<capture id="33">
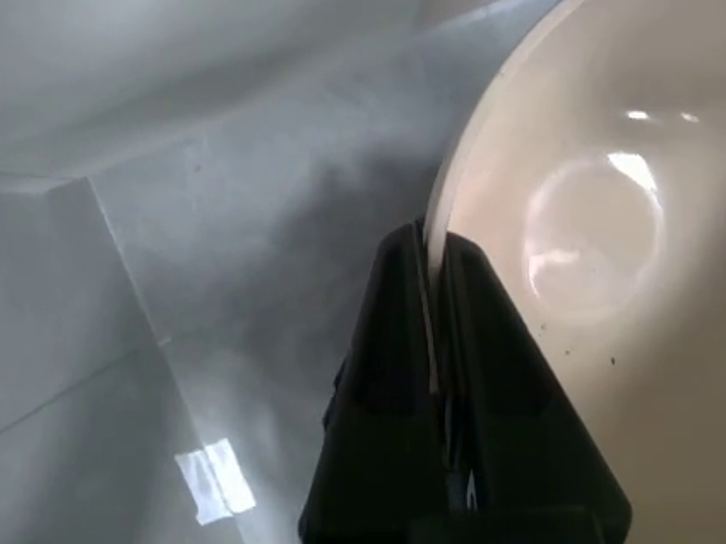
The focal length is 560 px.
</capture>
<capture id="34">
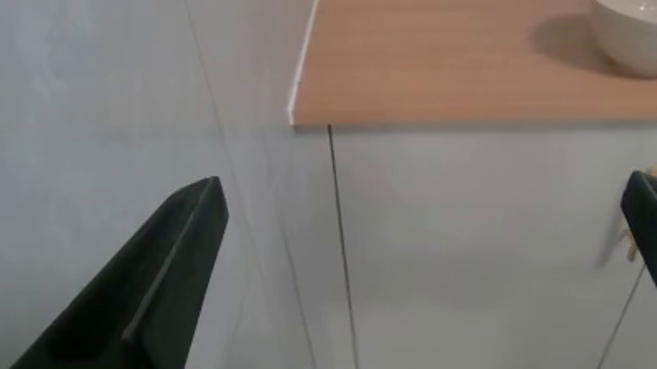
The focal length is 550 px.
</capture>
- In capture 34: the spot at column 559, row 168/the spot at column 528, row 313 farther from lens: The spot at column 528, row 313.
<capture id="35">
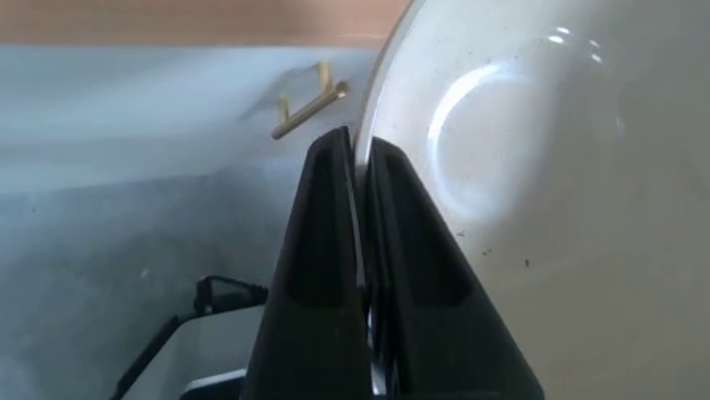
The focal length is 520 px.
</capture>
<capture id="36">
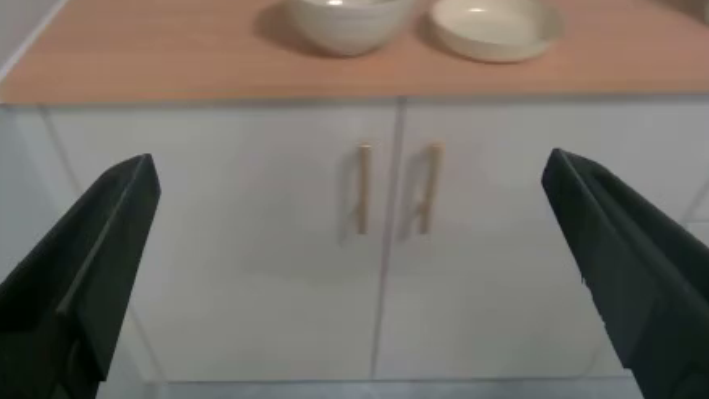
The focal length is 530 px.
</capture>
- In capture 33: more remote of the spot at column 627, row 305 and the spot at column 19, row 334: The spot at column 19, row 334.
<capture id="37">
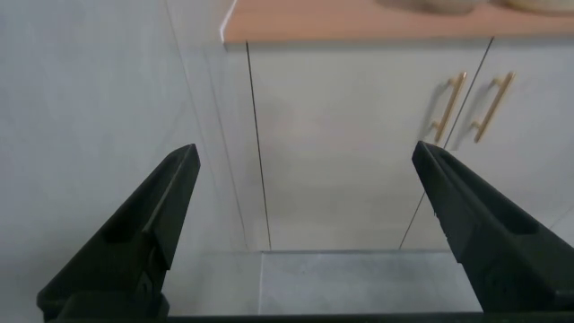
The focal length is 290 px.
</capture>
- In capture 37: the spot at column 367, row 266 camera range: 96 cm.
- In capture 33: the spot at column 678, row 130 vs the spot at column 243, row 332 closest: The spot at column 678, row 130.
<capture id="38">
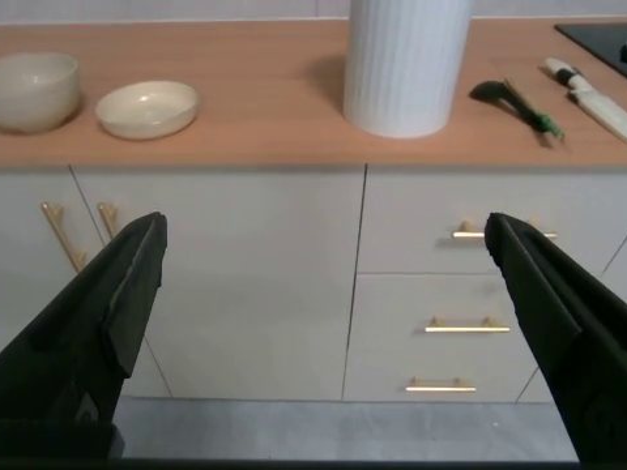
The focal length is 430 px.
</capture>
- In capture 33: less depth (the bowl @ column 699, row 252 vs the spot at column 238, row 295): The bowl @ column 699, row 252.
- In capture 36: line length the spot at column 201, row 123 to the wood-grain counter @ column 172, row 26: 15 cm.
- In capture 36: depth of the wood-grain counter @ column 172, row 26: 59 cm.
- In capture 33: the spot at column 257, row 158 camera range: 72 cm.
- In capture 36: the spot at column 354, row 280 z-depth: 72 cm.
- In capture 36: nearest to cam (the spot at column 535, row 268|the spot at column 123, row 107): The spot at column 123, row 107.
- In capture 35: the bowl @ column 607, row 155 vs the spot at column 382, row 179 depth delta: 8 cm.
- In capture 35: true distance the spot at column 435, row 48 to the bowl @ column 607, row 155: 8 cm.
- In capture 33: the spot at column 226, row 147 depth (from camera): 72 cm.
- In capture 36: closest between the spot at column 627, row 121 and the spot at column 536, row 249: The spot at column 627, row 121.
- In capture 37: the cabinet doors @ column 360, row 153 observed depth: 58 cm.
